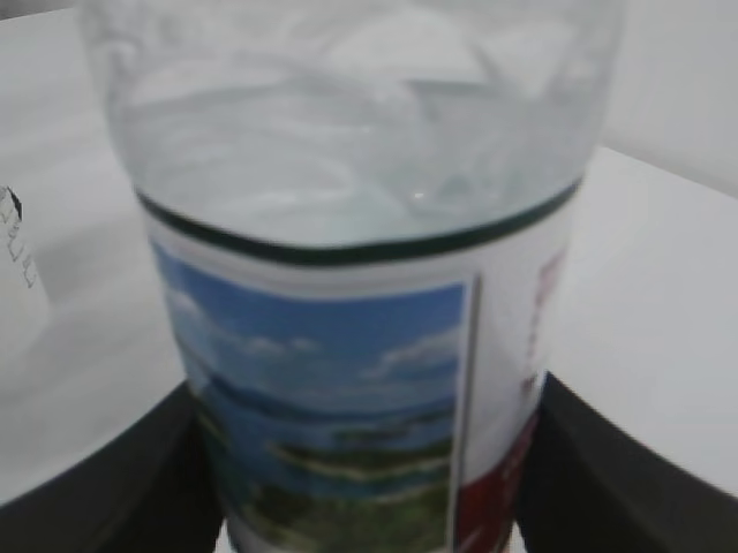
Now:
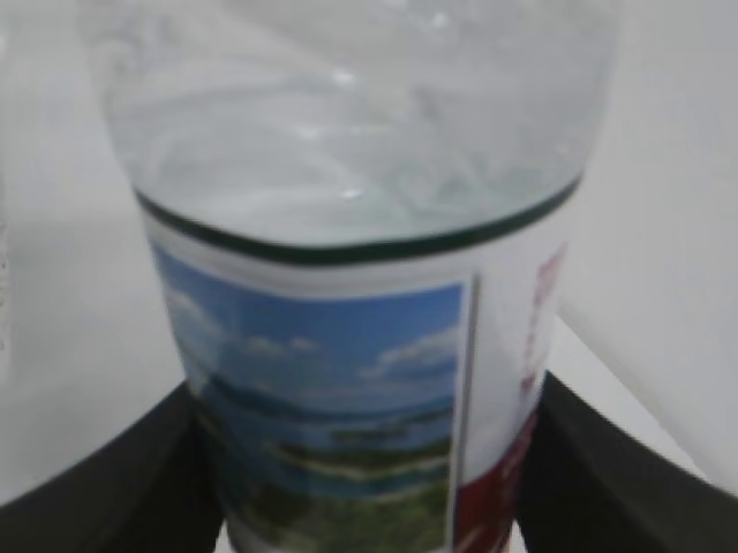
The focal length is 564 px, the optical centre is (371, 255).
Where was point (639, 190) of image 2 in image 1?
[687, 16]
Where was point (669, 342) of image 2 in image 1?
out of view
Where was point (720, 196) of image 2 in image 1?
out of view
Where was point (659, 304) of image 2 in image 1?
out of view
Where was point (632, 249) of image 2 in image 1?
[703, 76]
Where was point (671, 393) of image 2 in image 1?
out of view
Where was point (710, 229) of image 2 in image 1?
out of view
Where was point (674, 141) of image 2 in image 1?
out of view
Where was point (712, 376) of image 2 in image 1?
out of view
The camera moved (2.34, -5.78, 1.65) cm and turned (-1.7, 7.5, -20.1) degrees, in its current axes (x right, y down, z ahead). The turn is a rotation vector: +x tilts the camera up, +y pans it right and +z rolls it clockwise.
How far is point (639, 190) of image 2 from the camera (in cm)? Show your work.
In image 1: (687, 16)
Lens distortion: small
Without the rotation = (687, 16) rotated by (1.7, -7.5, 20.1) degrees = (660, 118)
Parallax in y = 118 - 190 = -72 px
Pixels from centre = 118 - 255 = -137 px
Depth = (focal length × move down - pixels from centre × move ahead) / parallax = (564 × (-5.78) - (-137) × 1.65) / (-72) = (-3259.92 - (-226.05)) / (-72) = -3033.87 / (-72) = 42.1 cm
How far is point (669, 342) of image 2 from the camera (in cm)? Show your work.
In image 1: out of view, so can't triangulate
Depth ≈ 42.4 cm
